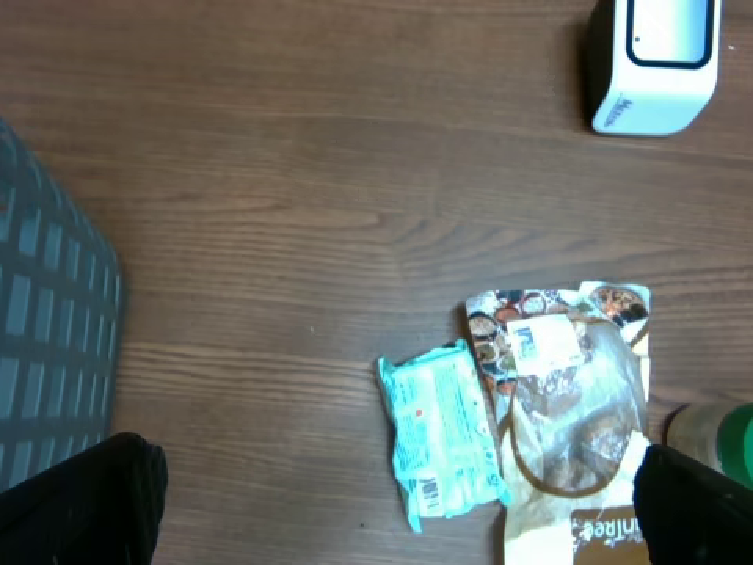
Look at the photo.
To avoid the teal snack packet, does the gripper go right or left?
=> left
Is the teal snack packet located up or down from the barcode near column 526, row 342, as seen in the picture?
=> down
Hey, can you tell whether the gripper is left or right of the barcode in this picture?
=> left
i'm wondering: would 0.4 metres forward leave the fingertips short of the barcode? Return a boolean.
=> false
